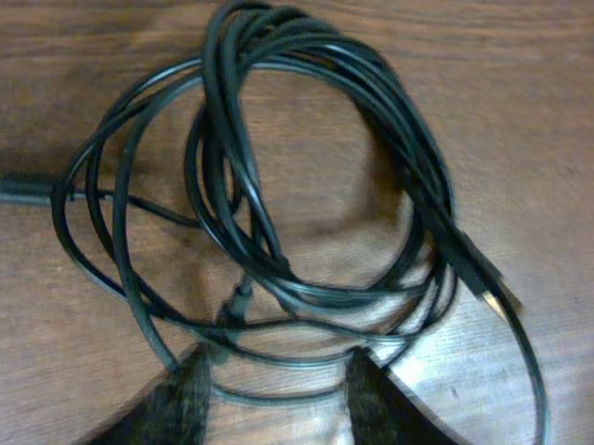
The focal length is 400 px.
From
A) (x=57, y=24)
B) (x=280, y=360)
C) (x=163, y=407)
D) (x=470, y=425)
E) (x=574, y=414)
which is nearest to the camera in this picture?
(x=163, y=407)

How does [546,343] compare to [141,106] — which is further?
[546,343]

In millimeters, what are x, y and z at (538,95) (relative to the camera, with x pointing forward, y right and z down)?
(189, 113, -59)

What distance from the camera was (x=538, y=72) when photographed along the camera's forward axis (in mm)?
188

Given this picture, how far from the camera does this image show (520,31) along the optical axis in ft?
0.600

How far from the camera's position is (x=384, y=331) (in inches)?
6.91

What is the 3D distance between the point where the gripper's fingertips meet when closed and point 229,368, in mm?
70

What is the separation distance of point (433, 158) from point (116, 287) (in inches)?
5.12

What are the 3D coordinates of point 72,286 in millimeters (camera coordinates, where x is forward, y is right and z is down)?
(137, -78, 22)

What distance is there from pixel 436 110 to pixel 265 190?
0.083 meters

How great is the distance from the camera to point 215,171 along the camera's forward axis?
0.349 ft

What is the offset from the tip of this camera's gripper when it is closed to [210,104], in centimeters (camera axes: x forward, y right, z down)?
(0.4, -1.8, -6.3)

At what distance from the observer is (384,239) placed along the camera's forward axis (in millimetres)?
171

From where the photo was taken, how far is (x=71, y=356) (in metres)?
0.139

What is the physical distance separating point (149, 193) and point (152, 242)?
0.018 m

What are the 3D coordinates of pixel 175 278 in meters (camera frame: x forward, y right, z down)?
(0.147, -0.045, 0.021)

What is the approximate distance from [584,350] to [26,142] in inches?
10.67

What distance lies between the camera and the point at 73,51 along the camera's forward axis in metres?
0.131

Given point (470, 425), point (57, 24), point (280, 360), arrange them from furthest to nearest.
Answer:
point (470, 425), point (280, 360), point (57, 24)

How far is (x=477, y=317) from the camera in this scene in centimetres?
19.0

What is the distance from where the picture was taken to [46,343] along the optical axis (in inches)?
5.37

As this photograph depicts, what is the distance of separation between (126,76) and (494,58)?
0.155 m

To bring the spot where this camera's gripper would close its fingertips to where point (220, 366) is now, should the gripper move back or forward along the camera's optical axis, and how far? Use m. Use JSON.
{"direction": "forward", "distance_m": 0.060}

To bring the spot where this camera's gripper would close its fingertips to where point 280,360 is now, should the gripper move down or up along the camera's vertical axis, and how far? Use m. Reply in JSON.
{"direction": "down", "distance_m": 0.021}

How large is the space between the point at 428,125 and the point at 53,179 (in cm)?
14.6

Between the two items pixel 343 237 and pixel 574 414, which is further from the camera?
pixel 574 414
